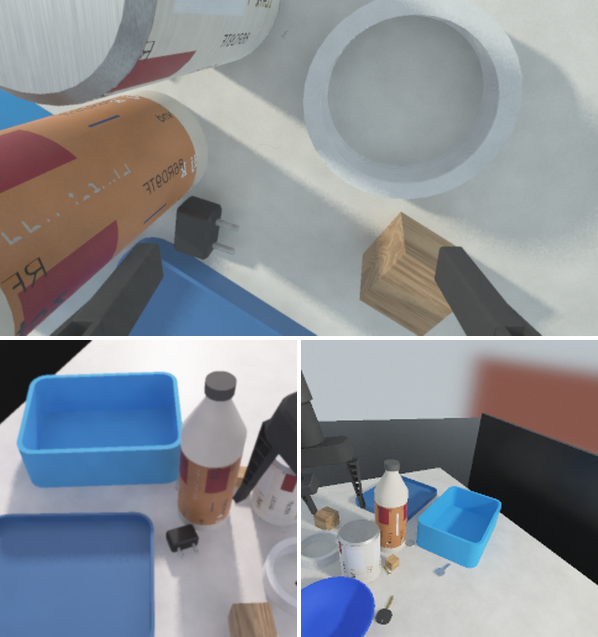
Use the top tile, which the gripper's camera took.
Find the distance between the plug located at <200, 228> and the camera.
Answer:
21.0 cm.
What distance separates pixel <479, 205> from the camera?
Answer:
18.7 cm.
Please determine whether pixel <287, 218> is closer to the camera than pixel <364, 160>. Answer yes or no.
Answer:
No.
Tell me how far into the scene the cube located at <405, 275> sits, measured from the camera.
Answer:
16.8 cm.
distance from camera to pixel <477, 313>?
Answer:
9.2 cm.
